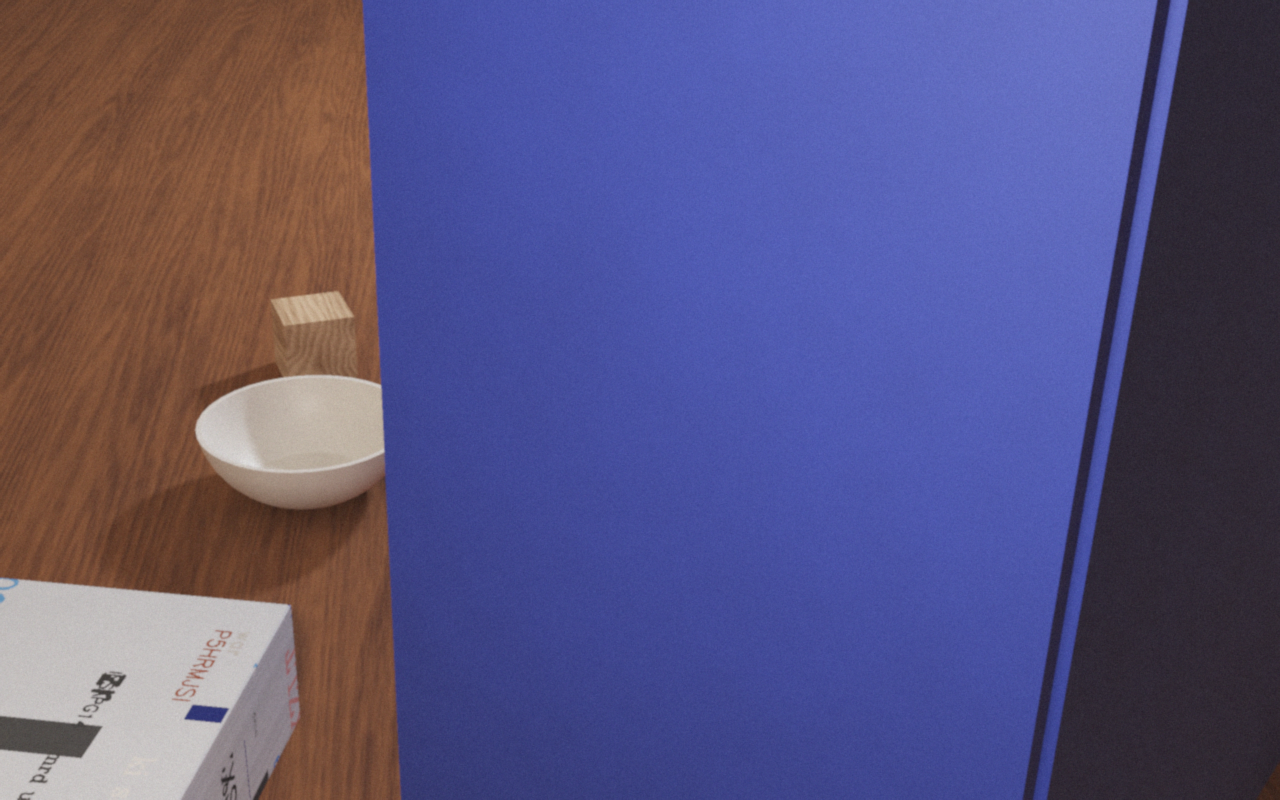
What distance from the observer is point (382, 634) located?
807 mm

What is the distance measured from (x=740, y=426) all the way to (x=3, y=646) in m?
0.40

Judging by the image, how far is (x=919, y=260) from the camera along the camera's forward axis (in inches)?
14.94

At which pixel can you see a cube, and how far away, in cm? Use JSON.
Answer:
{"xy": [314, 336], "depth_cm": 104.1}

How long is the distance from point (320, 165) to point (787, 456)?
1.11 m

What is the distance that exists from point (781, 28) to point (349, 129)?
1230 millimetres

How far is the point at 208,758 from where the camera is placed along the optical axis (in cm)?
62.8

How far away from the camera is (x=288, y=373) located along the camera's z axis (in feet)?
3.43

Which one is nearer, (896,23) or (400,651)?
(896,23)

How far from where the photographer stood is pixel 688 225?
16.43 inches

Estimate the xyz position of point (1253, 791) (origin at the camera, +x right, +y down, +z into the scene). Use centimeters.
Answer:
(26.5, 16.9, 70.0)

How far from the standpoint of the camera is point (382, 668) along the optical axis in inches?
30.77

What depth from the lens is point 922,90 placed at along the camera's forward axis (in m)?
0.36

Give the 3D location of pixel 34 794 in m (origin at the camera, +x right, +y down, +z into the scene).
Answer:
(-0.224, 0.146, 0.601)

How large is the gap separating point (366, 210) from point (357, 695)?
0.67 meters

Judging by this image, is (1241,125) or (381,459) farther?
(381,459)

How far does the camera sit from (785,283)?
40.5 centimetres

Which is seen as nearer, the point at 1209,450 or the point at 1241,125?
the point at 1241,125
